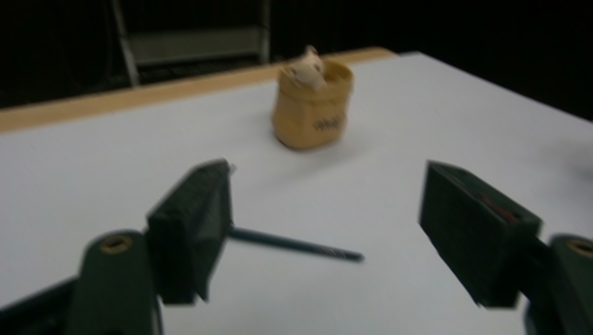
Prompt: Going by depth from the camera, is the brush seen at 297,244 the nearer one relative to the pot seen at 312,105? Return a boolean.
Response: true

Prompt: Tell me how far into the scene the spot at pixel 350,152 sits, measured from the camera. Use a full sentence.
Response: In camera coordinates, the spot at pixel 350,152 has a depth of 346 mm.

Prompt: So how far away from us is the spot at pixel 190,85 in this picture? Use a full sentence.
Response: The estimated depth of the spot at pixel 190,85 from the camera is 480 mm.

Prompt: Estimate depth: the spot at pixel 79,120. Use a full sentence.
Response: In this image, the depth of the spot at pixel 79,120 is roughly 343 mm.

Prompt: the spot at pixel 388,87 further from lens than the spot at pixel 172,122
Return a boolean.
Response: true

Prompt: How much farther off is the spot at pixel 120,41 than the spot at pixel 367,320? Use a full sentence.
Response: The camera's distance to the spot at pixel 120,41 is greater than its distance to the spot at pixel 367,320 by 1220 mm.

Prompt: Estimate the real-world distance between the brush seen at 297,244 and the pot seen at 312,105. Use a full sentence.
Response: A string stretched from the brush seen at 297,244 to the pot seen at 312,105 would measure 140 mm.

